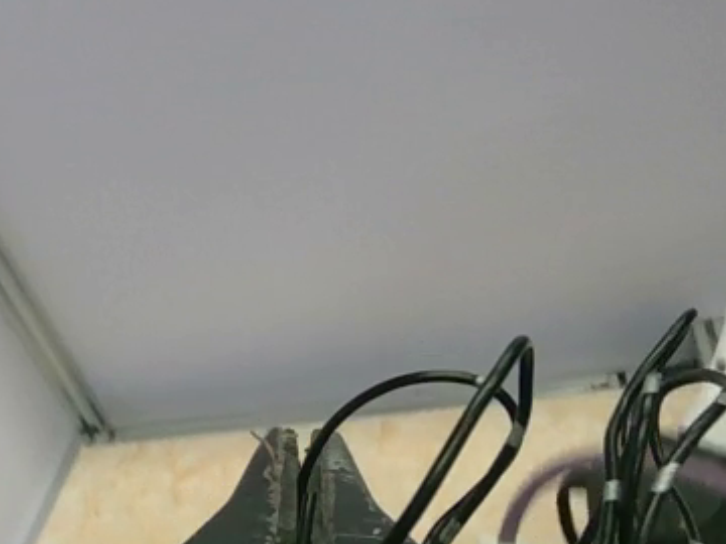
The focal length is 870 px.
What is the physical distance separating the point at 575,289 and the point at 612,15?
0.920 ft

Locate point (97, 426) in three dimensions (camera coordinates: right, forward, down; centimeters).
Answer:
(-34.3, 109.3, 19.9)

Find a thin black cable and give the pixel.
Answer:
(426,496)

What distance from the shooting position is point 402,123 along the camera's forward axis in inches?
32.59

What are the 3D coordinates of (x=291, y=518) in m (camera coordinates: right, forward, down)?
(-0.009, 0.105, 0.031)

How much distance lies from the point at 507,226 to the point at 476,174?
66mm

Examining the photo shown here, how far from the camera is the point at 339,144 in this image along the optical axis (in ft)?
2.78

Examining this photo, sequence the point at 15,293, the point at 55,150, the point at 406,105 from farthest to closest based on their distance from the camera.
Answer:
the point at 15,293 > the point at 55,150 > the point at 406,105

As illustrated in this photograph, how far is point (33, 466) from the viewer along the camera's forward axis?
992mm

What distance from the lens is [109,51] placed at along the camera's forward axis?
0.82 meters

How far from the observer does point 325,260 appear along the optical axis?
92.7 centimetres

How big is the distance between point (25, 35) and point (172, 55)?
0.14 metres

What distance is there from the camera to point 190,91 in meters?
0.83

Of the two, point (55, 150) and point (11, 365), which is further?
point (11, 365)

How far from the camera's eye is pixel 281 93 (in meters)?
0.82

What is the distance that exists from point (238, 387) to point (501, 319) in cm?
32.7

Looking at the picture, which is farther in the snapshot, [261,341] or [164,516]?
[261,341]

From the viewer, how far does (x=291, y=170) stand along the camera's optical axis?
86.9cm
